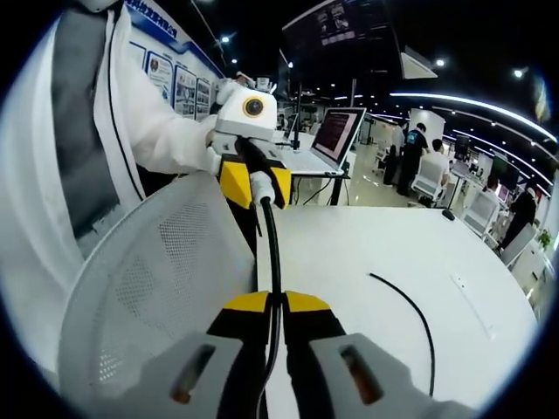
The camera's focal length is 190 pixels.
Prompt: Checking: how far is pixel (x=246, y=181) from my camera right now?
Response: 15.5 centimetres

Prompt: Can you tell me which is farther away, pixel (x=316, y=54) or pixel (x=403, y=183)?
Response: pixel (x=403, y=183)

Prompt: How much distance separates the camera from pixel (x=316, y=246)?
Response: 47.7 centimetres

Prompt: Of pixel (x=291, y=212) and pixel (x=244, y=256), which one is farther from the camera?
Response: pixel (x=291, y=212)

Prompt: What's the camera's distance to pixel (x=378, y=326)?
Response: 26.2 centimetres

